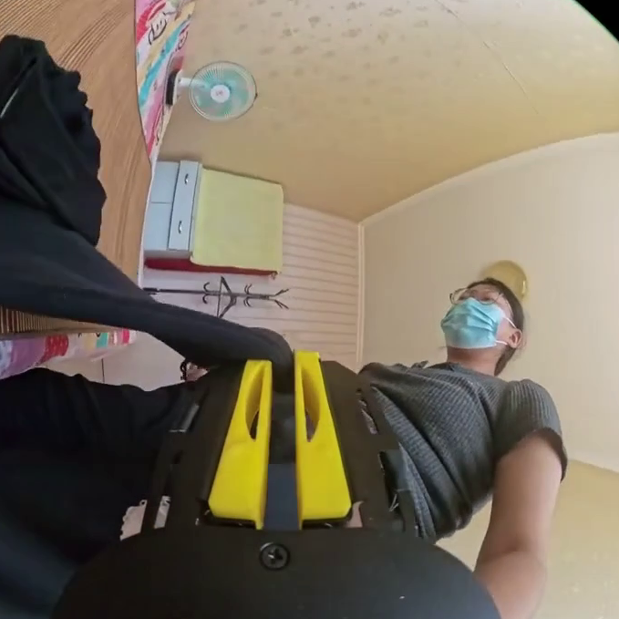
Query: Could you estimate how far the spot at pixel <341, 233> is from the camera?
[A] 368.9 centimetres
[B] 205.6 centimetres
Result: A
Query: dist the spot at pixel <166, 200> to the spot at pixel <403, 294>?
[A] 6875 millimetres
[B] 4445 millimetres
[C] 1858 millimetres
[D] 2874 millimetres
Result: D
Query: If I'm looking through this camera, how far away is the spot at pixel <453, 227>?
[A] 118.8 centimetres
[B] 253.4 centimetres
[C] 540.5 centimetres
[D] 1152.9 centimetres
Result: B
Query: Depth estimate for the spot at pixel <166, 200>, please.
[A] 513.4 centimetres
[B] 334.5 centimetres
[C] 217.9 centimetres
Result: C
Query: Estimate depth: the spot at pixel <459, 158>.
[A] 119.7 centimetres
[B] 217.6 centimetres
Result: B
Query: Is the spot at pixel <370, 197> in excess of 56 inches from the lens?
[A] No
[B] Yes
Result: B
